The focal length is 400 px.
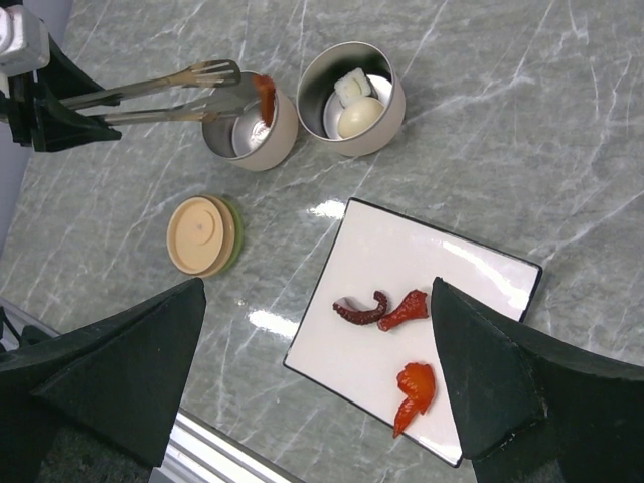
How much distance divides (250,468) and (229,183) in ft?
1.24

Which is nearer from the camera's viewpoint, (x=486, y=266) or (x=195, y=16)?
(x=486, y=266)

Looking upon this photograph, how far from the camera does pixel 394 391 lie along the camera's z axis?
0.42m

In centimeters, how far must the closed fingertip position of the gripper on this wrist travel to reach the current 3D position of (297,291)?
35.6

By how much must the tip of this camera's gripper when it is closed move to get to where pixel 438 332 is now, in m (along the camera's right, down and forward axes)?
(0.043, 0.014, -0.011)

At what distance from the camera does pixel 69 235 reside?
27.56 inches

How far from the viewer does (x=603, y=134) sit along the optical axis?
0.38m

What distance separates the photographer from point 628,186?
371 millimetres

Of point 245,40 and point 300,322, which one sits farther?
point 245,40

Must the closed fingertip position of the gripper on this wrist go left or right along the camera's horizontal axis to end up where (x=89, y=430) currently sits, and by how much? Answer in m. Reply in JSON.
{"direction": "left", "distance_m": 0.044}

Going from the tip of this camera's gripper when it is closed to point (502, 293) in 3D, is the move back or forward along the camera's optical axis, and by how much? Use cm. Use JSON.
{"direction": "forward", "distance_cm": 23.8}

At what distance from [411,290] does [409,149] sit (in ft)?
0.54

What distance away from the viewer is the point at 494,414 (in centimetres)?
9.1

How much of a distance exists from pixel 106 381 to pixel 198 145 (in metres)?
0.56

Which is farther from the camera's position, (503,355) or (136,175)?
(136,175)

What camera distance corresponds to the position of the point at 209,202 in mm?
534

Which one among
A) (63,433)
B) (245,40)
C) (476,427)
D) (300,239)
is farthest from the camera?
(245,40)

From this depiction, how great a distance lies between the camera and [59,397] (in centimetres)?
7.1

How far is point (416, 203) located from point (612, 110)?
21.0cm

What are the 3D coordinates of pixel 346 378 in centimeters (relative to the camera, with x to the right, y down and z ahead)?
(1.9, 15.6, 44.2)

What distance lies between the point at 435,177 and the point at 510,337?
377 mm

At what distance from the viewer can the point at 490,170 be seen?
42.3cm

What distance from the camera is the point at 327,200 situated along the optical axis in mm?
498

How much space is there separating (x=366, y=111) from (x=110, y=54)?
0.55m

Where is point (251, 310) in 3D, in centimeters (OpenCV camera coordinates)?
(-10.4, 9.4, 52.5)

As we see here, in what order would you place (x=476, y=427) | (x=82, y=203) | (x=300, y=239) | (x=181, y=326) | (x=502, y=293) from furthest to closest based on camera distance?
(x=82, y=203) → (x=300, y=239) → (x=502, y=293) → (x=181, y=326) → (x=476, y=427)

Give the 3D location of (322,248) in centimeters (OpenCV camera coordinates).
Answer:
(-0.9, 1.1, 49.2)
